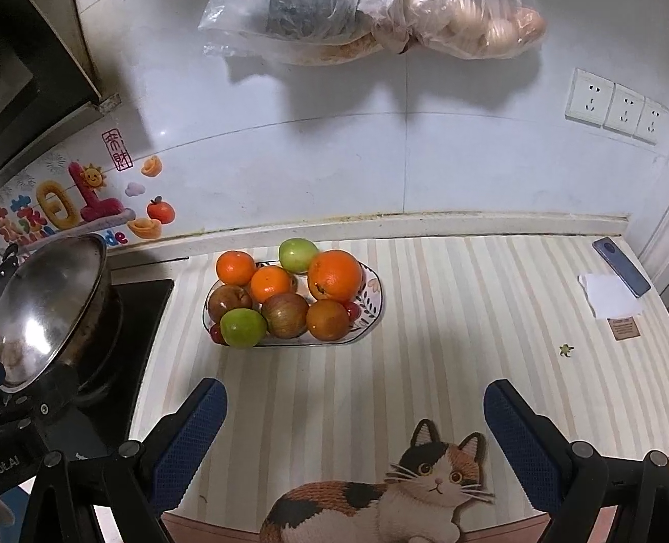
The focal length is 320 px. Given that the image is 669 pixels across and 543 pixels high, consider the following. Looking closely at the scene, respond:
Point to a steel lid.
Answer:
(49, 302)

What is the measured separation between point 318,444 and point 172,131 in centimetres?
49.3

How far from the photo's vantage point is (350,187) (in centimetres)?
50.3

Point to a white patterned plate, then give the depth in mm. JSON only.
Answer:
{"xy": [372, 315], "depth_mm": 434}

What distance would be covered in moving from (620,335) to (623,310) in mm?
60

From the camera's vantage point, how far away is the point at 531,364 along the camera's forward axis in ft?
1.209

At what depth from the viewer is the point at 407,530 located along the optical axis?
256mm

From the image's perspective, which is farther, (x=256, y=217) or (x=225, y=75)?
(x=256, y=217)

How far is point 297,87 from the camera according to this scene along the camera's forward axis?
37.4 centimetres

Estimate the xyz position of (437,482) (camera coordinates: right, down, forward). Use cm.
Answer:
(11.7, 24.3, 29.0)

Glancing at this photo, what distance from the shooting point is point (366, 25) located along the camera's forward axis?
0.253 m

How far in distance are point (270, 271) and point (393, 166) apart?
0.818 feet

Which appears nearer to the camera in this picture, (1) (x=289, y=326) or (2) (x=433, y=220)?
(1) (x=289, y=326)

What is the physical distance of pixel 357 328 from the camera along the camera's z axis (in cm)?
42.9

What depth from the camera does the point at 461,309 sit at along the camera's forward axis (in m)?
0.447

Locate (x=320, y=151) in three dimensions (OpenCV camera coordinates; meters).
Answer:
(-0.022, -0.182, 0.453)

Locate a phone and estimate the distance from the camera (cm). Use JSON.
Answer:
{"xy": [621, 267], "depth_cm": 44.6}

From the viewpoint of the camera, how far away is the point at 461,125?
15.94 inches

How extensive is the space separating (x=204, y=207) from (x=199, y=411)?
1.660 feet

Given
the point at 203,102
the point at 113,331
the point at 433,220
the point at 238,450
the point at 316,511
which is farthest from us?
the point at 433,220
